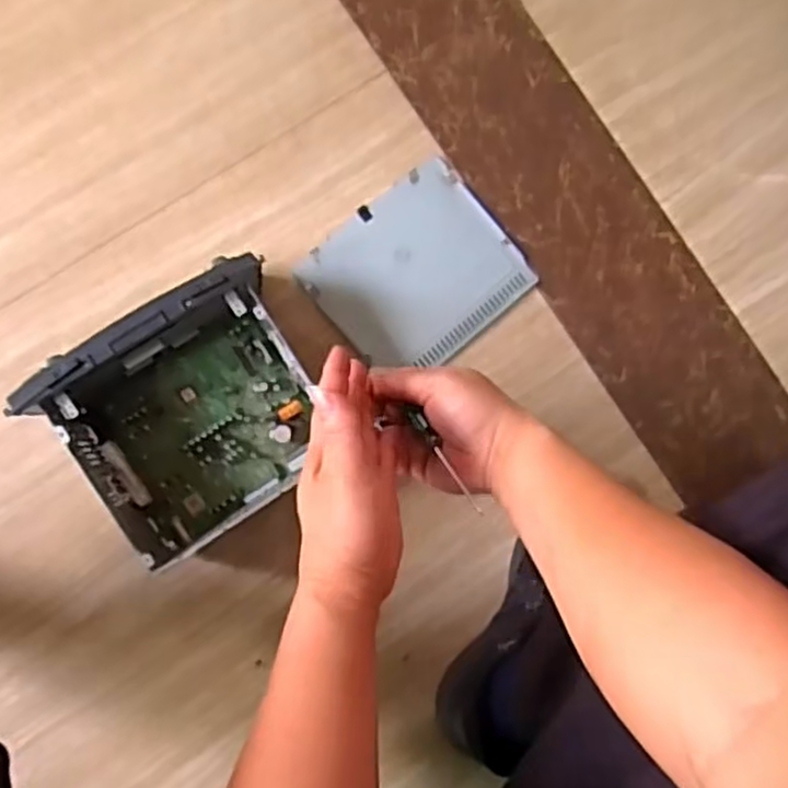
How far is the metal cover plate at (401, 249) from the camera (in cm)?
72.8
